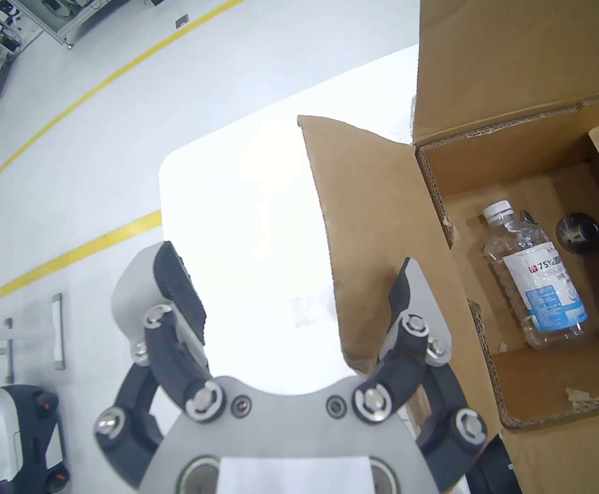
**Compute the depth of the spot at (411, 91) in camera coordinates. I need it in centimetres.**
36.6 cm

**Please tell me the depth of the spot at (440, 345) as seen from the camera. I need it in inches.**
3.1 in

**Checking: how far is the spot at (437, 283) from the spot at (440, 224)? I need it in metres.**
0.051 m

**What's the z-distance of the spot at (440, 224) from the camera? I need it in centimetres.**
17.2 cm

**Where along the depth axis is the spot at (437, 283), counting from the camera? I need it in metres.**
0.148 m

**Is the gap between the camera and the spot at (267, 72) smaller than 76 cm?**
no

